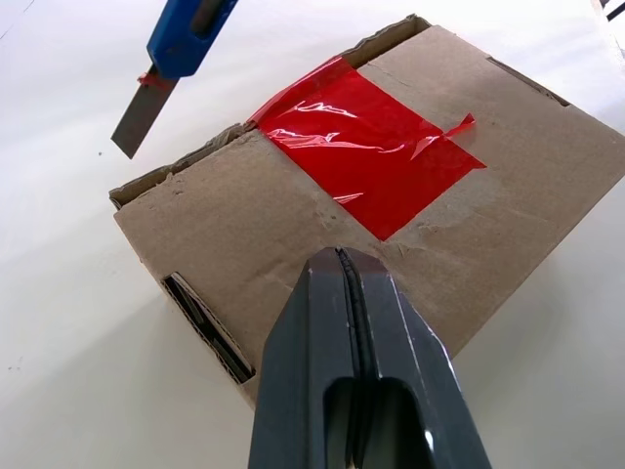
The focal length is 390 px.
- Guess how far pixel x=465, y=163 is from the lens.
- about 13.0 cm
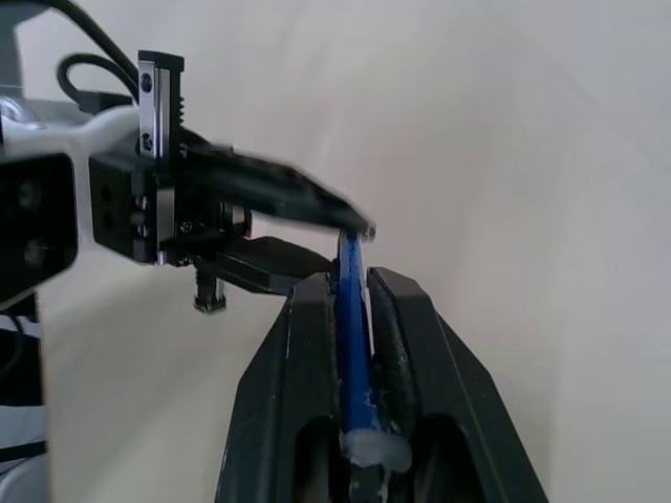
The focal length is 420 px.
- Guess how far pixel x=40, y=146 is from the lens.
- about 12.8 cm
